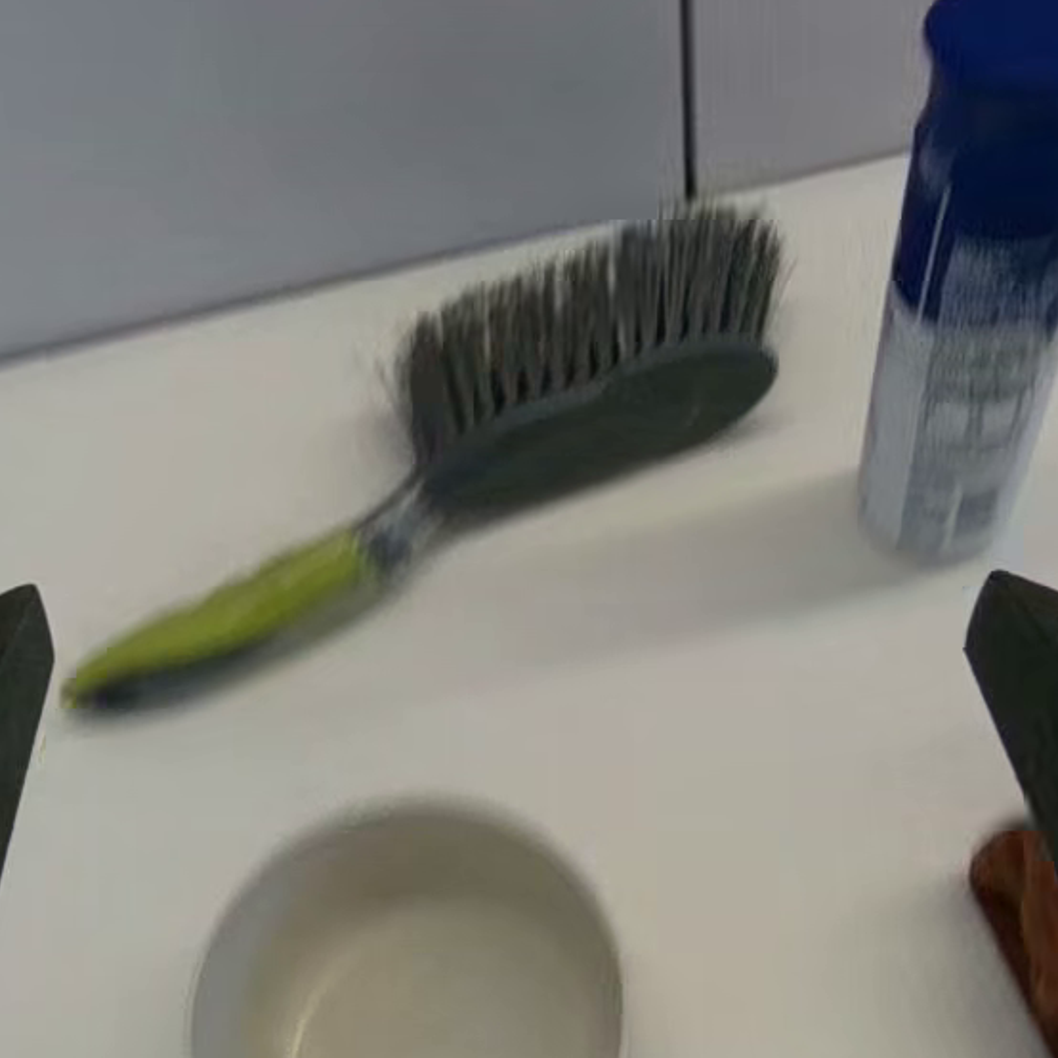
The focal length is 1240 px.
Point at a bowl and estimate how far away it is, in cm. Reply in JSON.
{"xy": [413, 1026], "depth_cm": 35.6}
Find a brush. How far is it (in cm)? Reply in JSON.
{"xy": [528, 424], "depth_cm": 42.5}
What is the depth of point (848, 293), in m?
0.484
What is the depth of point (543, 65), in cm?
47.2
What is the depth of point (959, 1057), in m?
0.327
